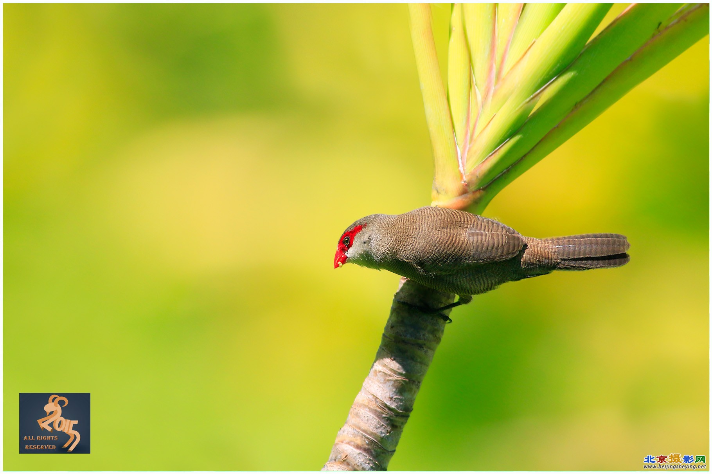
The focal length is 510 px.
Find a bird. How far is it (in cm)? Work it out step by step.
Position in the image: (468, 251)
Endpoints: (338, 246), (628, 257)
Span in the image = √((628 - 338)² + (257 - 246)²) = 290 px
True span ≈ 11.0 cm
Distance from the camera = focal length · true span / span in the image = 510 · 11.0 / 290 = 19.3 cm
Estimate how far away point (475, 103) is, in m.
0.185
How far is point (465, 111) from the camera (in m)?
0.184
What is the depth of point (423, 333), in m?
0.177
